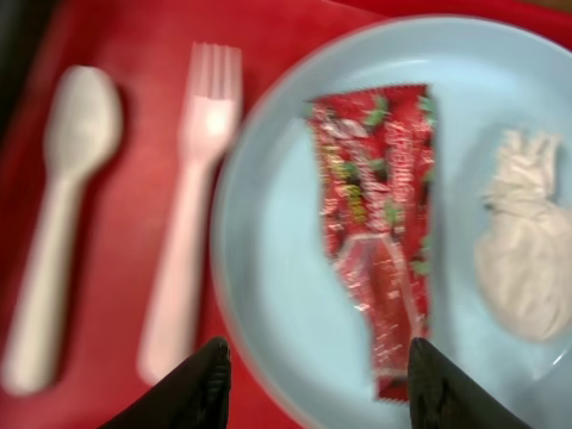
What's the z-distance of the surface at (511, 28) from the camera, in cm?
15.4
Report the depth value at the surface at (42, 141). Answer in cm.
20.3
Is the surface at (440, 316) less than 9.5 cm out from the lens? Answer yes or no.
no
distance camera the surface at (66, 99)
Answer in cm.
20.0
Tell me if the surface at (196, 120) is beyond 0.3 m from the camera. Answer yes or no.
no
